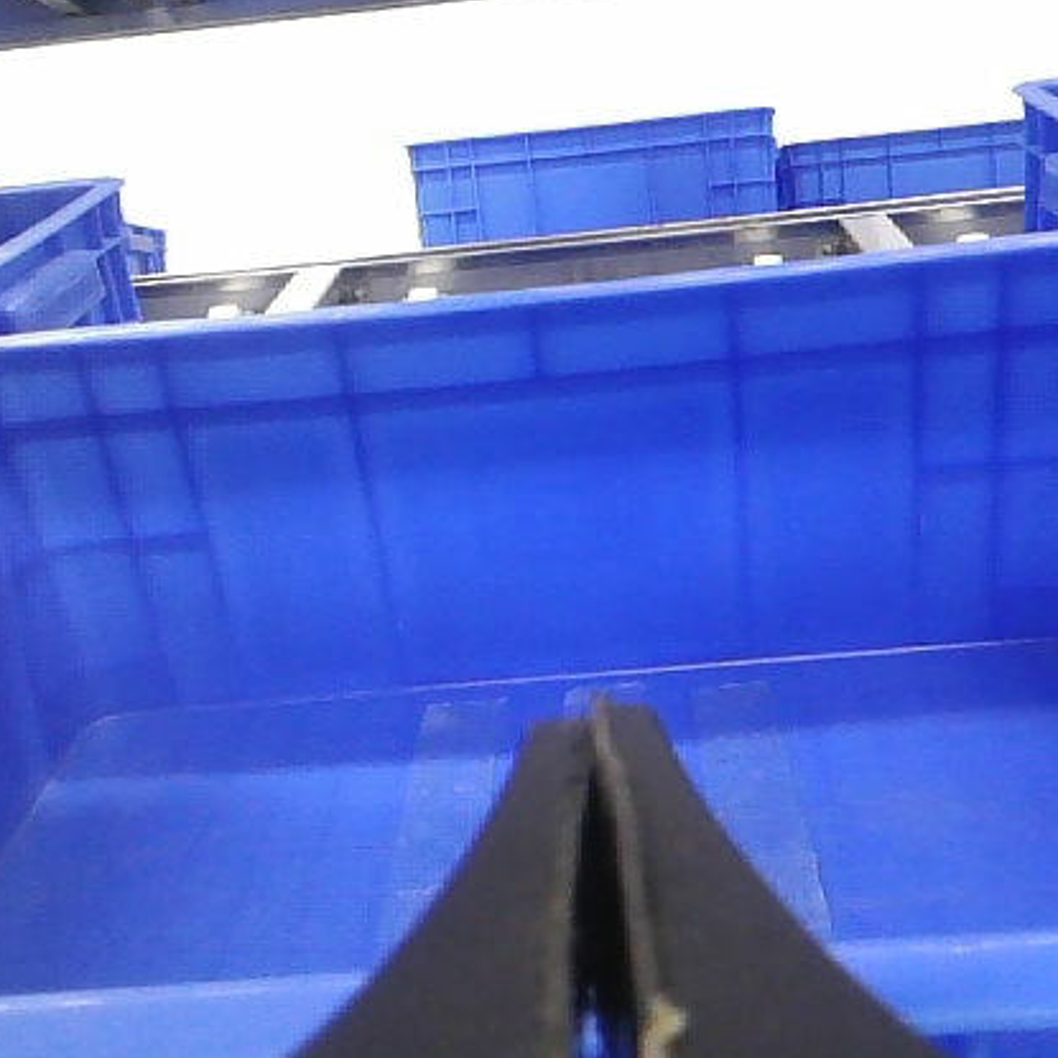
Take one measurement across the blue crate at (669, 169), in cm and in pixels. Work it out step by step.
True span ≈ 42.9 cm
Edge pixels: (416, 196), (774, 158)
Span in pixels = √((774 - 416)² + (196 - 158)²) = 360 px
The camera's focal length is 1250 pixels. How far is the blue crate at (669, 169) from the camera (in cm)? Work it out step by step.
Distance = focal length × true span / span in pixels = 1250 × 42.9 / 360 = 149.0 cm
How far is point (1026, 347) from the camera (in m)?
0.446
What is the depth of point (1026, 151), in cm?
73.0
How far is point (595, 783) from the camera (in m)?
0.097
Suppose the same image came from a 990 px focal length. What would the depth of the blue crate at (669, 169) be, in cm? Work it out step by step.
Distance = focal length × true span / span in pixels = 990 × 42.9 / 360 = 118.0 cm
